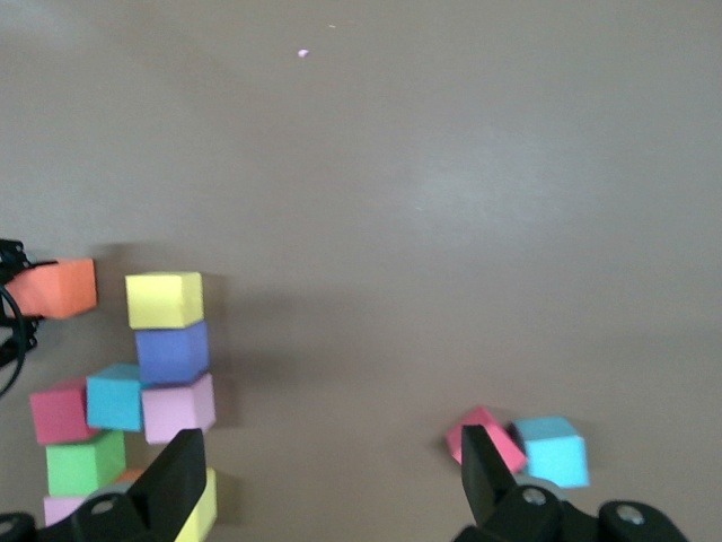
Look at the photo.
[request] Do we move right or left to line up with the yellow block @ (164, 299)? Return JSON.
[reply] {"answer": "left"}
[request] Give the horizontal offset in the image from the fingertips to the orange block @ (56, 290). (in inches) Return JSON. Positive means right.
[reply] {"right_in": -12.6}
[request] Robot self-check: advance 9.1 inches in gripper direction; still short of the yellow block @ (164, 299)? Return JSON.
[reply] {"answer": true}
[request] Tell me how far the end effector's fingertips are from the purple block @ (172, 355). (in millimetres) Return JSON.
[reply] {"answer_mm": 382}
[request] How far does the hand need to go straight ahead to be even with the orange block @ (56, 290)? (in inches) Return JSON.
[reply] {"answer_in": 12.3}
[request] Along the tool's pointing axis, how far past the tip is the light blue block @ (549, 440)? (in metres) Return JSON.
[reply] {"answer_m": 0.307}
